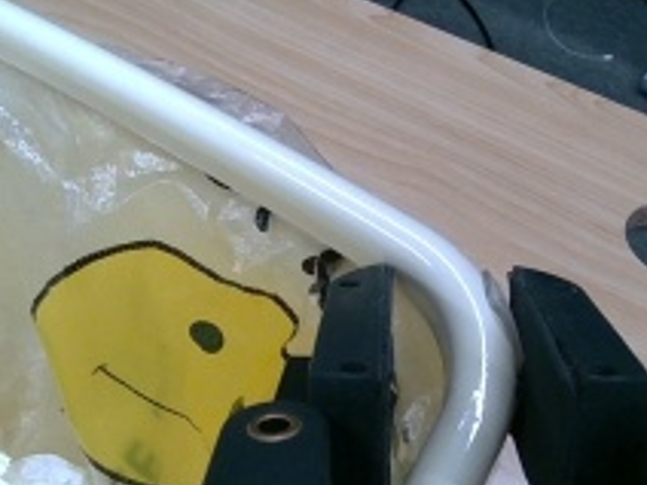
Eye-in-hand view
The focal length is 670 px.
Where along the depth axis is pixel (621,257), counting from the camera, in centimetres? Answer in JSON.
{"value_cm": 30}
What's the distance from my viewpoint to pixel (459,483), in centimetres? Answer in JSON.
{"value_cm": 8}
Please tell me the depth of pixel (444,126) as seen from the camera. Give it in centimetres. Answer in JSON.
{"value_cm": 36}
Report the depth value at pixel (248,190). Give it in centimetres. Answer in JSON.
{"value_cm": 12}
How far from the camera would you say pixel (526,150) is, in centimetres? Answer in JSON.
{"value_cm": 35}
